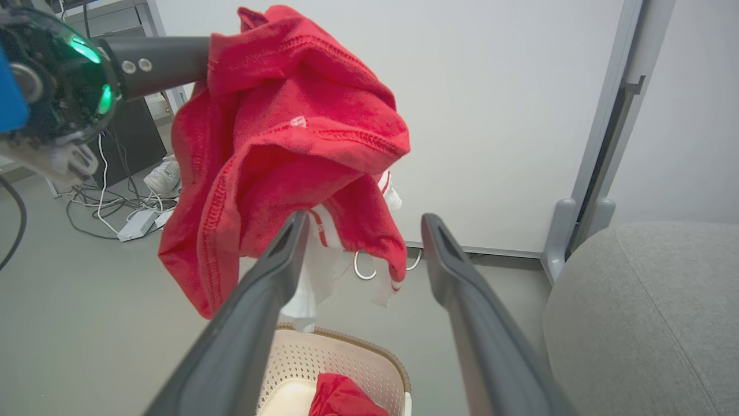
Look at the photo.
Which is closer to the camera if you compare the shoe at pixel (164, 174) and the cream basket at pixel (353, 358)? Reply in plain English.
Answer:
The nearer one is the cream basket.
How far from the camera would you say the spot at (81, 344) is, in mm? Roughly is fine. Reply in plain English.
Answer:
The camera is 660 millimetres from the spot at (81, 344).
I need to know: is the spot at (536, 289) nearer the camera than the spot at (600, 240) is?
Answer:
no
Let me check the distance from the spot at (475, 331) to the cream basket at pixel (353, 358). Measure in mm. Roughly is fine. Reply in plain English.
Answer:
Straight line: 473 millimetres.
What depth would a depth sensor at the camera report for the spot at (582, 227), in mm? Roughly is fine. Reply in plain English.
Answer:
It's about 644 millimetres away.
Say the depth of the spot at (520, 119). Measure in mm. Roughly is fine. Reply in plain English.
Answer:
It's 558 millimetres away.
